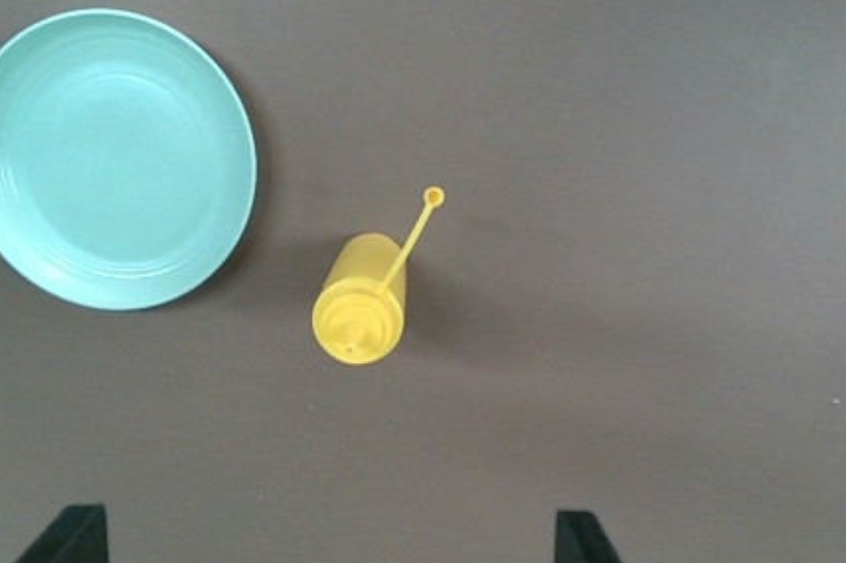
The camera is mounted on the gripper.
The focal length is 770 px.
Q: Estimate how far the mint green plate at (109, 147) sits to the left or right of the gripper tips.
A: Left: 17.7 cm
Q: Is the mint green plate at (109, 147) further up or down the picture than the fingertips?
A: Up
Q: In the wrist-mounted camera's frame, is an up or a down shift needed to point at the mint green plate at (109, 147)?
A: Up
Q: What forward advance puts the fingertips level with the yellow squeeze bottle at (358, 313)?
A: 23.0 cm
